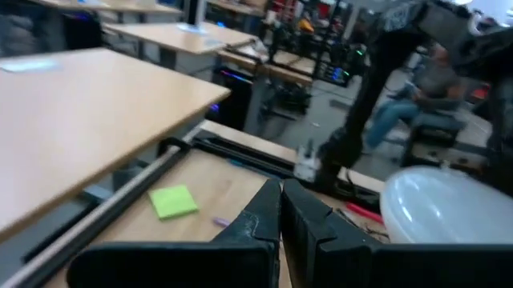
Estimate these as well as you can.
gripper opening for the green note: 7.5cm
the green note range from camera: 51.2cm
